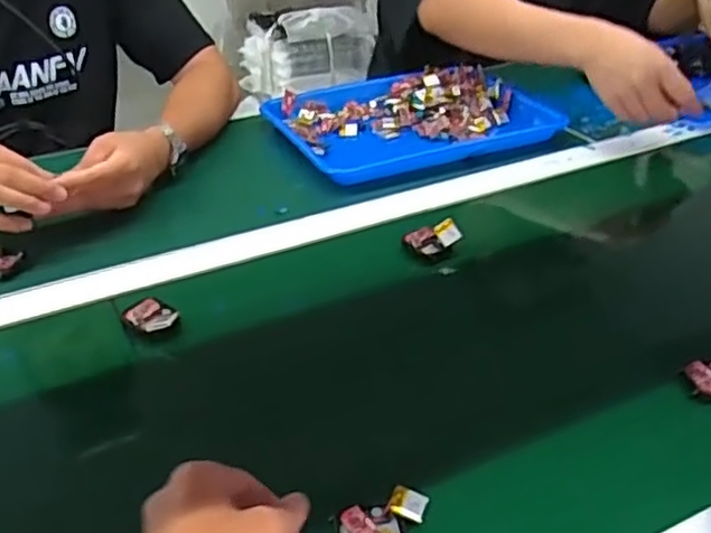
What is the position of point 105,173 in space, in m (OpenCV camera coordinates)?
(-0.239, -0.090, 0.700)

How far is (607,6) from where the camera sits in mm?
1203

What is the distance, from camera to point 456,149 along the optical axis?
0.886m

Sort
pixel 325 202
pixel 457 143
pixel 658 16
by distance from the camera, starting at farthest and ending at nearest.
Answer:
1. pixel 658 16
2. pixel 457 143
3. pixel 325 202

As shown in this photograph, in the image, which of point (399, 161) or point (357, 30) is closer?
point (399, 161)

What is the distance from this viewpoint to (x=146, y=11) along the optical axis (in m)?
0.988

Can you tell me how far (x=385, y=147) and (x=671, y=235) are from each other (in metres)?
1.298

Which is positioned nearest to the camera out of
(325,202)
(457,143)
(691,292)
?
(325,202)

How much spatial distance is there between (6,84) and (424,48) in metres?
0.568

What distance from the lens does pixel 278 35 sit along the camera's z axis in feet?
7.284

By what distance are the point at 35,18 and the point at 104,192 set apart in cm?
35.3

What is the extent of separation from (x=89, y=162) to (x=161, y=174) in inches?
3.45

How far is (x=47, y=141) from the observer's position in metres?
0.942

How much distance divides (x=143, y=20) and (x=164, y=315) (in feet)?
1.800

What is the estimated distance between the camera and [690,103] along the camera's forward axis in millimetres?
827

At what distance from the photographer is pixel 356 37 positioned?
7.419 ft

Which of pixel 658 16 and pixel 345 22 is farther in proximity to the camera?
pixel 345 22

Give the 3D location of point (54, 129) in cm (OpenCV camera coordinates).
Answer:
(-39.0, -17.8, 94.4)

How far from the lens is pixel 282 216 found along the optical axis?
0.776 m

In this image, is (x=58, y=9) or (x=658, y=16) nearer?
(x=58, y=9)

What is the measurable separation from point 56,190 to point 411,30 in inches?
23.04

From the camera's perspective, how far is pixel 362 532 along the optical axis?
44.6 cm

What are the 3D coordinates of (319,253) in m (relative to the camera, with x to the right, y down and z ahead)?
(-0.034, -0.012, 0.701)
